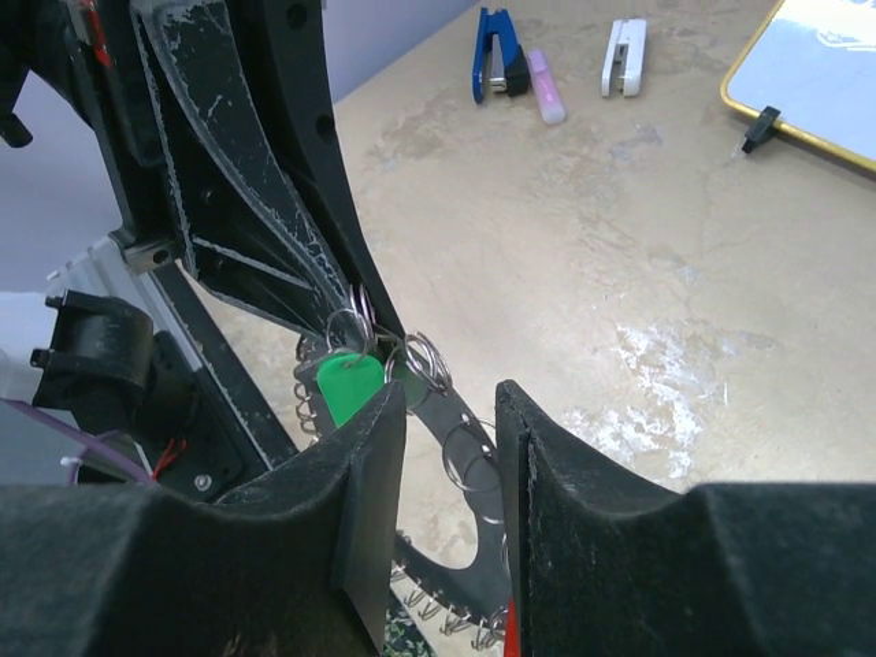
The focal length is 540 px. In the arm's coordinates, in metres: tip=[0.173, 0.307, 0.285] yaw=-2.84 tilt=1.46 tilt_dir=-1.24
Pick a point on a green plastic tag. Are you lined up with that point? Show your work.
Green plastic tag: at (348, 382)
Spot straight below the gripper: (537, 563)
Gap right in the picture ≈ -0.037 m
Gap up in the picture ≈ 0.017 m
Picture right, in the arm's axes = (cos(yaw), sin(yaw)) = (cos(-2.84), sin(-2.84)) = (-0.955, -0.297)
Picture up, in the arm's axes = (-sin(yaw), cos(yaw)) = (0.297, -0.955)
Move = gap right × picture right + gap up × picture up = -0.037 × (-0.955, -0.297) + 0.017 × (0.297, -0.955) = (0.040, -0.005) m
Goal = tip + move = (0.173, 0.307) + (0.040, -0.005) = (0.213, 0.302) m
Distance to move = √(0.040² + (-0.005)²) = 0.040 m
Lined up (within 0.02 m)? 0.040 ≥ 0.02, so no
